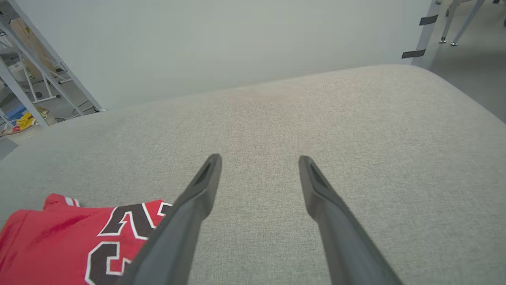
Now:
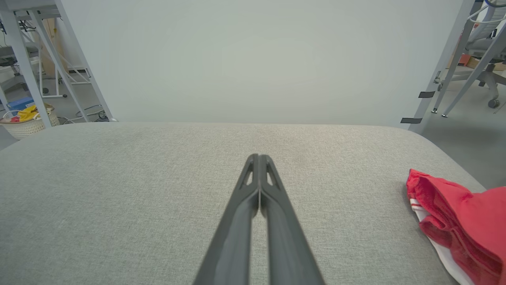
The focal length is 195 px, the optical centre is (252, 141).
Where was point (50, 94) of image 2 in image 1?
[44, 97]
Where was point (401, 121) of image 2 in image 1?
[403, 56]
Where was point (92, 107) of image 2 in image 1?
[85, 103]
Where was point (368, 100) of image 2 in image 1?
[363, 39]
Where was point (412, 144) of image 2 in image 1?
[412, 79]
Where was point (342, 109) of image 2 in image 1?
[334, 54]
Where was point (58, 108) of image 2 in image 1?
[54, 110]
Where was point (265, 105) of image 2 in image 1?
[251, 66]
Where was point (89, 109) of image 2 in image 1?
[83, 104]
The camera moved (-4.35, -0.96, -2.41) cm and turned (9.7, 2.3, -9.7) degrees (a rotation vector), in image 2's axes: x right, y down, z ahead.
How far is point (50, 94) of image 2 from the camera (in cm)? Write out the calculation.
Match in image 1: (44, 97)
Lens distortion: too large to triangulate
Depth ≈ 202.2 cm
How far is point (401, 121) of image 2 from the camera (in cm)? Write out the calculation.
Match in image 1: (403, 56)
Lens distortion: small
Corrected for the turn = (403, 56) rotated by (-9.7, -2.3, 9.7) degrees = (393, 118)
Shift in x = 393 - 401 = -8 px, too small to triangulate
Depth ≈ 65.8 cm
